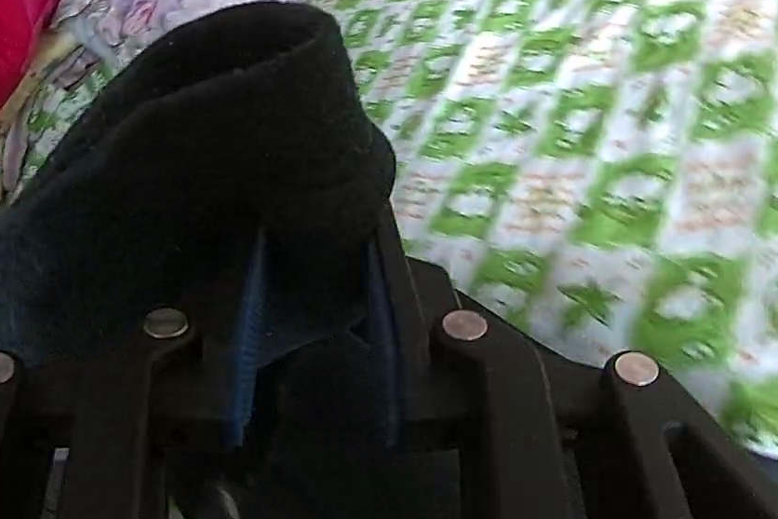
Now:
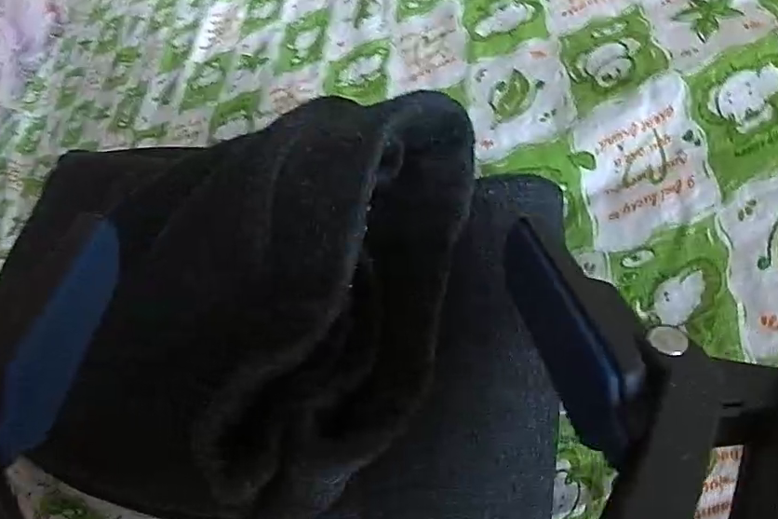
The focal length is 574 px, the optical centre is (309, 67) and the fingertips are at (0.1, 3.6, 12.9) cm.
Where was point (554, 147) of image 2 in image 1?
out of view
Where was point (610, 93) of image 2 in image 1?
out of view
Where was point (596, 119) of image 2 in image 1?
out of view
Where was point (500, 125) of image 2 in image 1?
[769, 340]
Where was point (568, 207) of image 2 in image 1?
out of view
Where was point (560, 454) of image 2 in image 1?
out of view
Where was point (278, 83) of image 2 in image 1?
[538, 167]
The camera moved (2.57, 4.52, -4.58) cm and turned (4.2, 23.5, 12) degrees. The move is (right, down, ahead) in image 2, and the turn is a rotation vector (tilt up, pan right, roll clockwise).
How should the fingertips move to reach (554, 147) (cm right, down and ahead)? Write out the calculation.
Match in image 1: out of view, so can't triangulate
Depth by eye ≈ 18.2 cm
Right of the camera ≈ 8.3 cm
Down from the camera ≈ 2.7 cm
From the fingertips = (right, down, depth) - fingertips = (8.3, 2.7, 18.2) - (0.1, 3.6, 12.9) = (8.2, -0.9, 5.3) cm
Between the fingers? no
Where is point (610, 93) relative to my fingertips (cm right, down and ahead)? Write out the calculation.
Match in image 1: out of view, so can't triangulate
Depth by eye ≈ 17.9 cm
Right of the camera ≈ 10.4 cm
Down from the camera ≈ 0.9 cm
From the fingertips = (right, down, depth) - fingertips = (10.4, 0.9, 17.9) - (0.1, 3.6, 12.9) = (10.3, -2.7, 5.0) cm
Between the fingers? no
